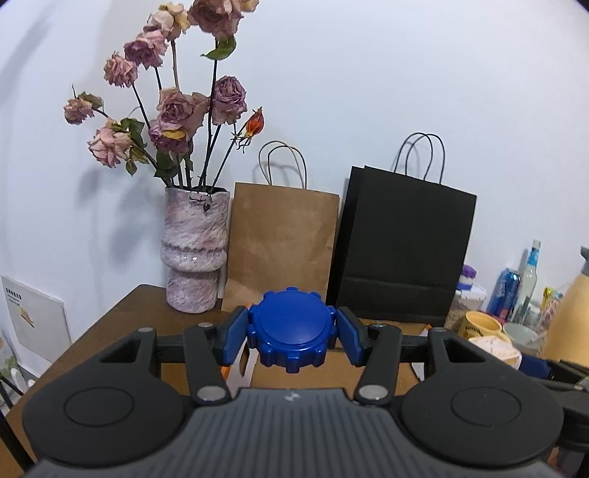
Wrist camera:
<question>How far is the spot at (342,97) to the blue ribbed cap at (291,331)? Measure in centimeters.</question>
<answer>53.2</answer>
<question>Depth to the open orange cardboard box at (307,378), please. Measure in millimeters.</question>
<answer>381</answer>
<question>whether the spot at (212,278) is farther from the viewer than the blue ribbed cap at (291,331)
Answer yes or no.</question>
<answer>yes</answer>
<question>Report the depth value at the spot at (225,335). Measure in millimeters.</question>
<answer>104</answer>
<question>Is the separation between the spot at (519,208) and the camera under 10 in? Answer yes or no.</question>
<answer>no</answer>
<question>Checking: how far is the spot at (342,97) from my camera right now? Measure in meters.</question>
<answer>0.524</answer>
